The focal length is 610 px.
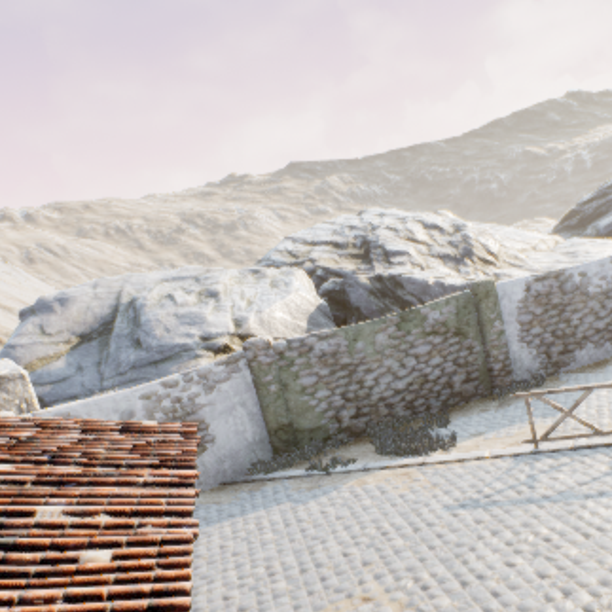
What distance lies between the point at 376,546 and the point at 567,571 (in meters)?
3.24

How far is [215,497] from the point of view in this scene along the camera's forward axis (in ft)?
46.9

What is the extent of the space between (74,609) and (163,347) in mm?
13811

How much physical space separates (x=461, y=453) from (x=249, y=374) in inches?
228

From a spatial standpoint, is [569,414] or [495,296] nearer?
[569,414]

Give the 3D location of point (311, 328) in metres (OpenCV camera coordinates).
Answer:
(0.26, 0.77, 18.76)

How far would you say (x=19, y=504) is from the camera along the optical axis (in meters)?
4.75

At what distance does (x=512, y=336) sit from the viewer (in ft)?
54.4

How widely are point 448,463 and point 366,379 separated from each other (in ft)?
13.2

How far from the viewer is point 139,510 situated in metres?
4.71

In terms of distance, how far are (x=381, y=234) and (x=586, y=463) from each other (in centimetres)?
1667

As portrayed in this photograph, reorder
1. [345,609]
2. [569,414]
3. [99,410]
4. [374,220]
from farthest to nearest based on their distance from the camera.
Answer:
[374,220]
[99,410]
[569,414]
[345,609]

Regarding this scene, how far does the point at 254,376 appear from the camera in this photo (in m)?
15.5

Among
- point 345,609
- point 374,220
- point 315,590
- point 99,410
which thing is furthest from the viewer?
point 374,220

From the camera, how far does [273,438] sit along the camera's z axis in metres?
15.6

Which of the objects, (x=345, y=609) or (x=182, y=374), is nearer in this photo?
(x=345, y=609)

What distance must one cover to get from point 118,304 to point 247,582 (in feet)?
41.5

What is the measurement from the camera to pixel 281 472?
14581 mm

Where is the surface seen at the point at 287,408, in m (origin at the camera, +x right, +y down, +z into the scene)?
(-0.43, 2.68, 15.56)

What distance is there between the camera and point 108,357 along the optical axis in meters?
17.3

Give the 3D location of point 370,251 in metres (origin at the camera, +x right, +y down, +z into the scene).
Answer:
(2.71, -2.12, 24.68)

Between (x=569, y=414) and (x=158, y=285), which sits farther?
(x=158, y=285)

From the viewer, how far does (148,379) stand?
15.9 metres
